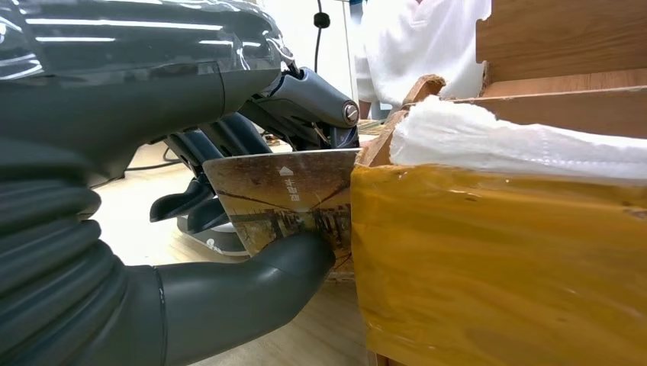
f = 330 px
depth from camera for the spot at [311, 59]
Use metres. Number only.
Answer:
0.556
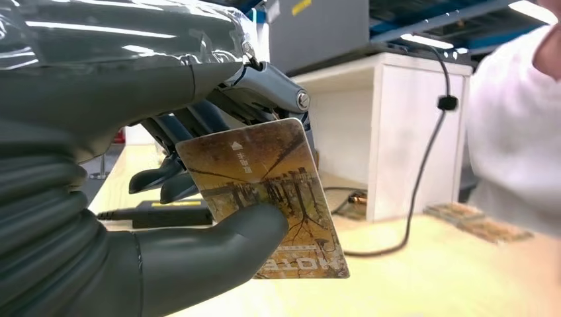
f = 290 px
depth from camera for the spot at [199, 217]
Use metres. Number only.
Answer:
0.409
